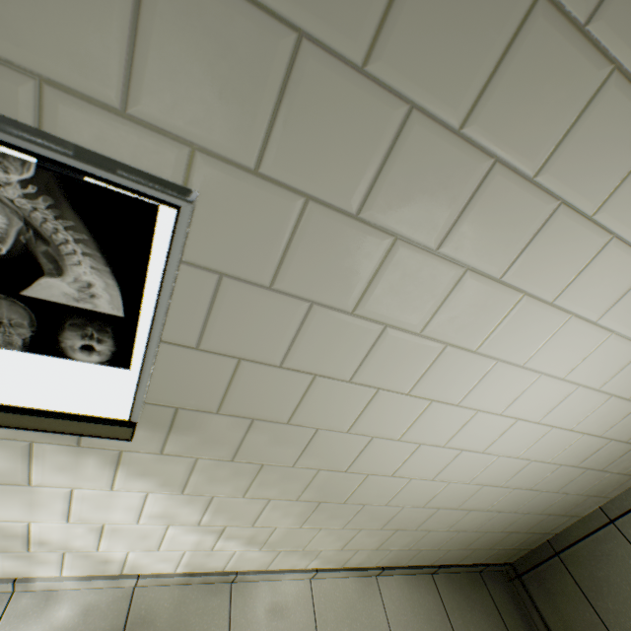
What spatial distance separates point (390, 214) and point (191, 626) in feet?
7.05

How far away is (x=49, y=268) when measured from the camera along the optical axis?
608 mm

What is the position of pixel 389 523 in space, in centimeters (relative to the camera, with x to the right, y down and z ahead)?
(42, 116, 177)

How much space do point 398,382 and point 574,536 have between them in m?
2.39

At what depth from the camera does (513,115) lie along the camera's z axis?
0.69 meters

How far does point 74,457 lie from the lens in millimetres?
1051

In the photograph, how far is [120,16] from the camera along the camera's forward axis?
1.67 feet

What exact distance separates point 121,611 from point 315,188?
213cm

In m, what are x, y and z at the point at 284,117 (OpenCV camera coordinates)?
(-0.06, -0.39, 0.62)

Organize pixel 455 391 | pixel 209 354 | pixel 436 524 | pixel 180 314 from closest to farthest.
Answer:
pixel 180 314, pixel 209 354, pixel 455 391, pixel 436 524

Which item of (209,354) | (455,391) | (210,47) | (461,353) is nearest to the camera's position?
(210,47)

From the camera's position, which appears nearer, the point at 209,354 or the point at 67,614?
the point at 209,354

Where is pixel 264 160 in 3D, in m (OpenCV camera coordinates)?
(-0.11, -0.32, 0.66)

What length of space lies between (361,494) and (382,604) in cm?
114

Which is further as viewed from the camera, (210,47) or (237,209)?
(237,209)

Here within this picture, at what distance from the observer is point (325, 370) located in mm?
1023

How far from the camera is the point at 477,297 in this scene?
3.16ft

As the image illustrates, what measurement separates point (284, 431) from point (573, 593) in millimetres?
2659

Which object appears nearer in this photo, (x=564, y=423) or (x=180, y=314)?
(x=180, y=314)

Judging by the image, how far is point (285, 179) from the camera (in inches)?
27.0

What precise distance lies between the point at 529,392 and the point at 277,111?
137 centimetres

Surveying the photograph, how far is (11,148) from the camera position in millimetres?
484

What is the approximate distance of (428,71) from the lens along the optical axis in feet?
2.03
